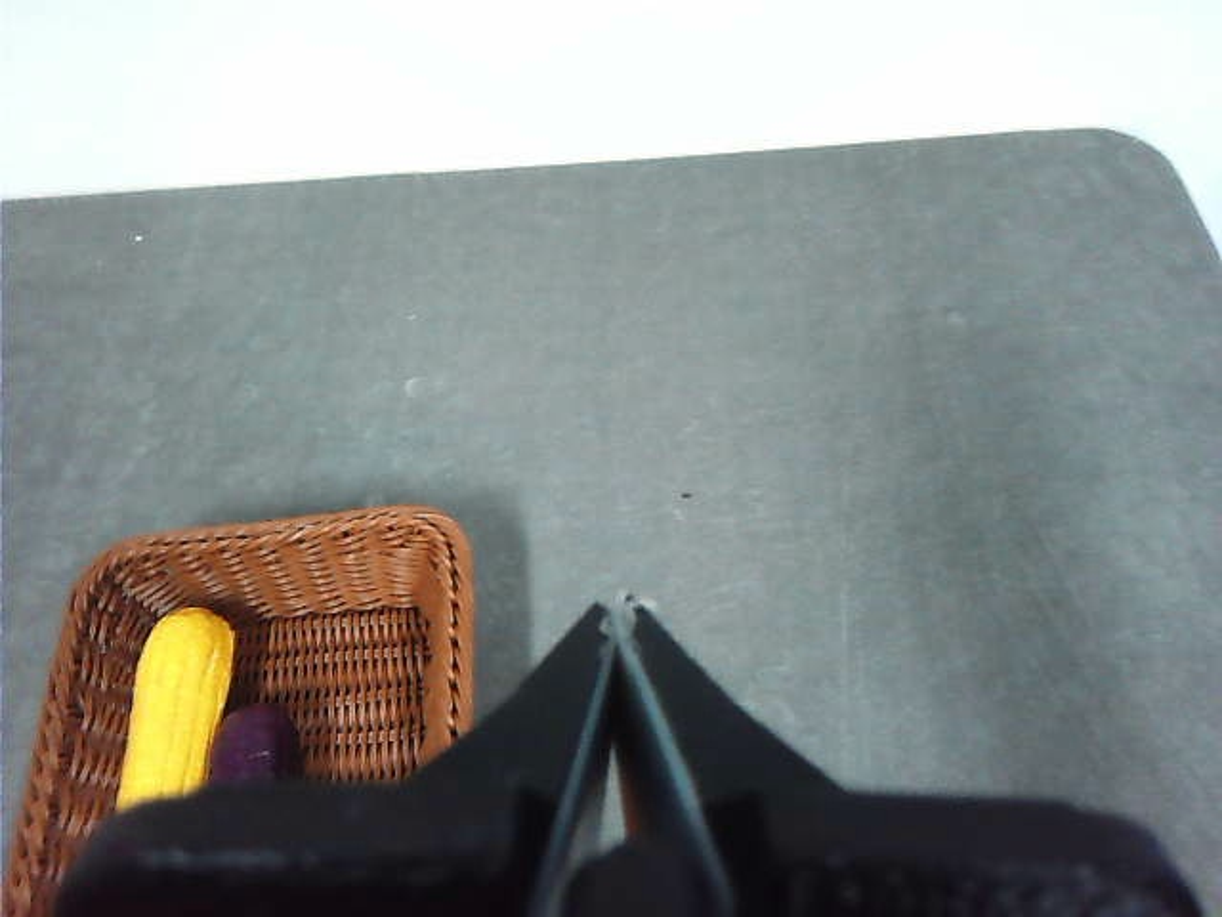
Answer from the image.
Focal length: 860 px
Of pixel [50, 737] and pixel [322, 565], pixel [322, 565] is lower.
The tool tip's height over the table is 32.8 centimeters.
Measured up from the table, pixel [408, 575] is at 3.4 centimeters.
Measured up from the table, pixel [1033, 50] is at 9.0 centimeters.
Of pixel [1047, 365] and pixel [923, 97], pixel [923, 97] is higher.
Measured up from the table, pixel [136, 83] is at 9.5 centimeters.
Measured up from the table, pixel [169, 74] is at 10.0 centimeters.
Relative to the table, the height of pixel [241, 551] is 6.1 centimeters.
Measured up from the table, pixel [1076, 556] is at 0.0 centimeters.
